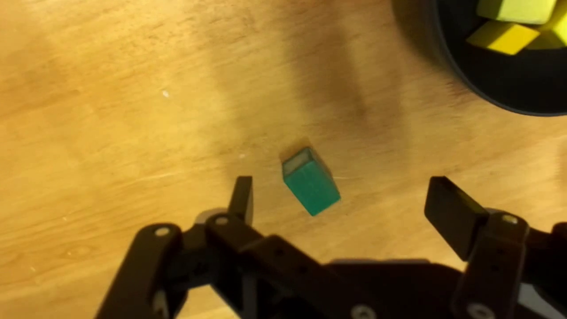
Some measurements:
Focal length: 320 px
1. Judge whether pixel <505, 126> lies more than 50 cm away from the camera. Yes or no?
No.
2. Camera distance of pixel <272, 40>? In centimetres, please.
Approx. 23.9 cm.
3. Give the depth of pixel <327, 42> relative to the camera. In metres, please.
Approx. 0.241 m.
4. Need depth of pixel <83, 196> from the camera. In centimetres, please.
Approx. 27.6 cm.
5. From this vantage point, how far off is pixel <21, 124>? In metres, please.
Approx. 0.254 m.
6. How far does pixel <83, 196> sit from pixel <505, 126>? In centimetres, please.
Approx. 35.8 cm.
